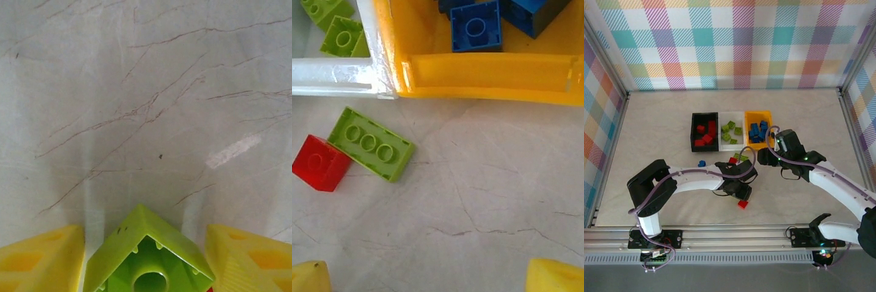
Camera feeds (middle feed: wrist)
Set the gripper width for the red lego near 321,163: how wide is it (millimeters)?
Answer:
about 38 millimeters
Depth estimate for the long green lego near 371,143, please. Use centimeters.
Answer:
about 24.6 centimeters
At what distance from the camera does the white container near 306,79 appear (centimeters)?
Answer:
about 24.0 centimeters
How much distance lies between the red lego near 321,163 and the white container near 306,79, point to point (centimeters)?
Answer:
about 6.2 centimeters
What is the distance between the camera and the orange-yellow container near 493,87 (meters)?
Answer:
about 0.194 meters
